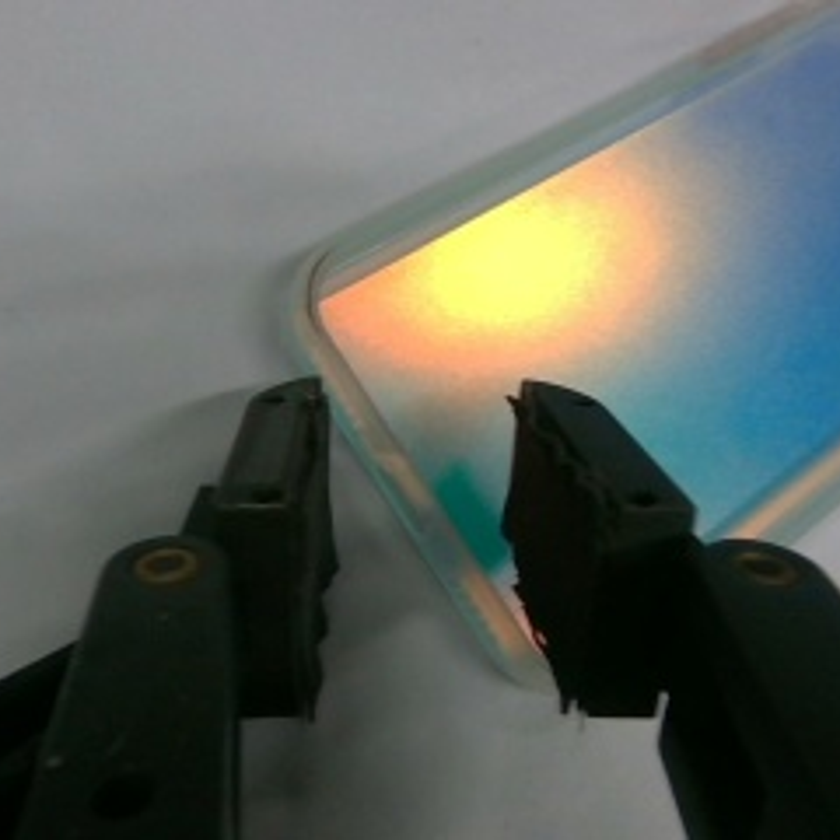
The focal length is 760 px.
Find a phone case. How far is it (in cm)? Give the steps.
Location: (691, 257)
Opposite edges: (609, 104), (836, 498)
Size in pixels = sqrt((836 - 609)**2 + (498 - 104)**2) = 455 px
Actual size ~ 7.8 cm
Distance from the camera = focal length * actual size / size in pixels = 760 * 7.8 / 455 = 13.0 cm
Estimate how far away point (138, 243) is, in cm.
11.6
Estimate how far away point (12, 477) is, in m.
0.104
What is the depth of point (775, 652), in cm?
5.6
